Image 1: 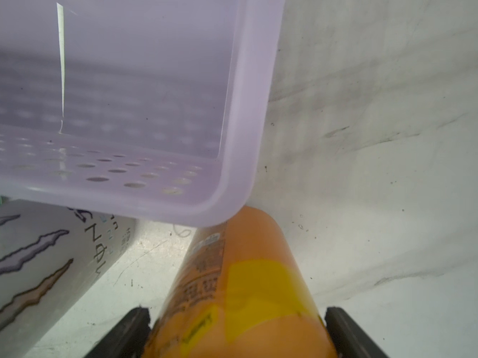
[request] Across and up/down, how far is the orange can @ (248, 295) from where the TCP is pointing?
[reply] Right 3mm, up 26mm.
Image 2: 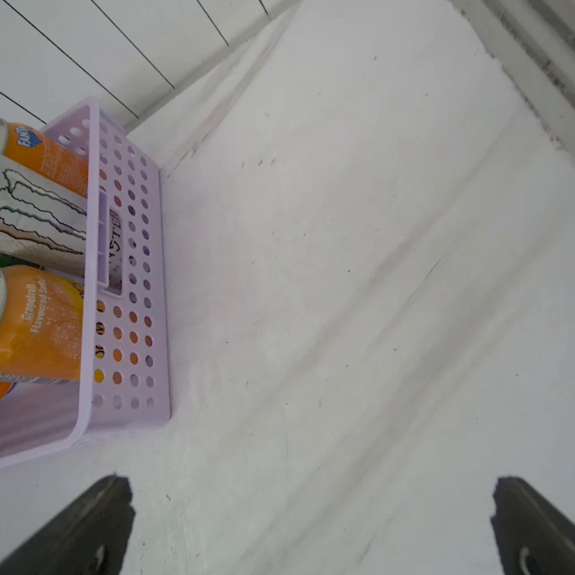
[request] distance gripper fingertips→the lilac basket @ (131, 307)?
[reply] 236mm.
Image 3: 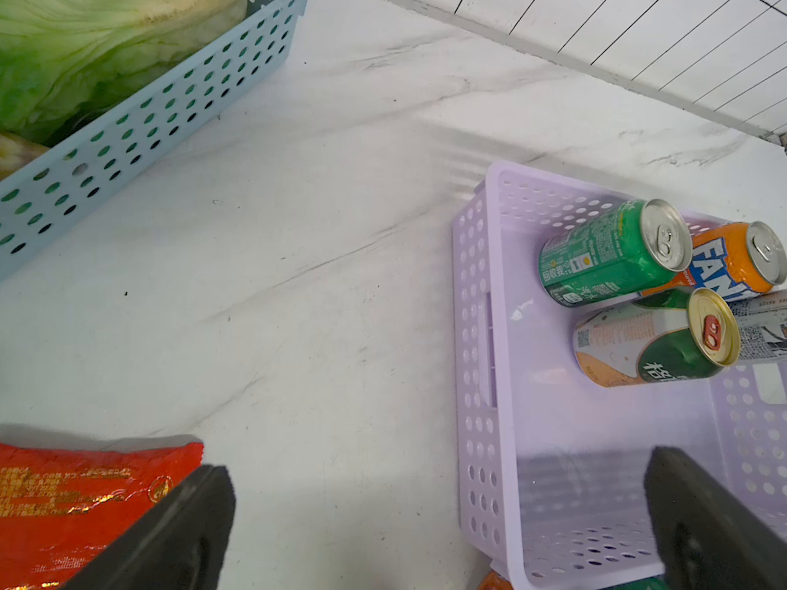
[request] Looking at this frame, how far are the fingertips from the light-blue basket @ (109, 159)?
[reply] 239mm.
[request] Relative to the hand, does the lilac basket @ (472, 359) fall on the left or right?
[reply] Right.
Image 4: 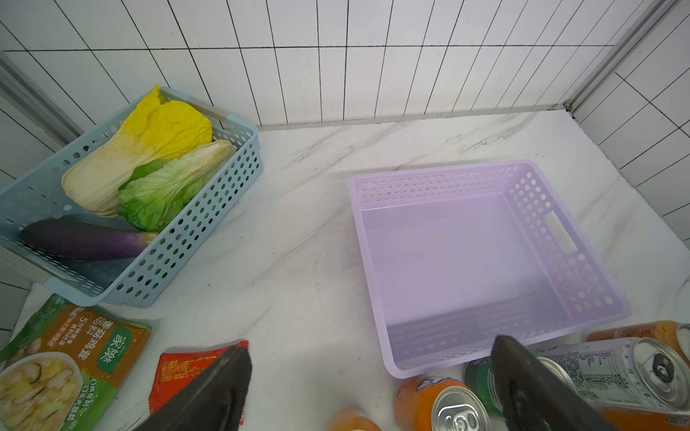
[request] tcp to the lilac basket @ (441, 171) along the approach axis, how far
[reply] 322mm.
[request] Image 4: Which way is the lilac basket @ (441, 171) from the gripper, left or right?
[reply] Right.
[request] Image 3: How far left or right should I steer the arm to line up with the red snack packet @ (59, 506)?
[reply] Left 174mm.
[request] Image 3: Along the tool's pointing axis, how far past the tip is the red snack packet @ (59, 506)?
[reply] 65mm.
